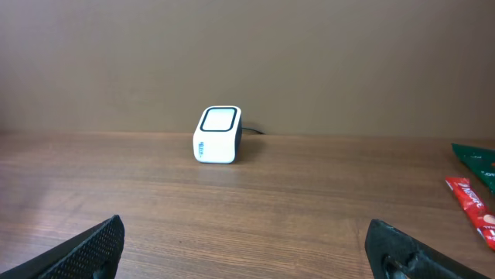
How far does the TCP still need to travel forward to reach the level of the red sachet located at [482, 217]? About 18.6 cm.
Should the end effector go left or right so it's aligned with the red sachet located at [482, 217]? The red sachet located at [482, 217]? right.
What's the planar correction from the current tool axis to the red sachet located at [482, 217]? Move the gripper 31.1 cm to the right and 15.9 cm down.
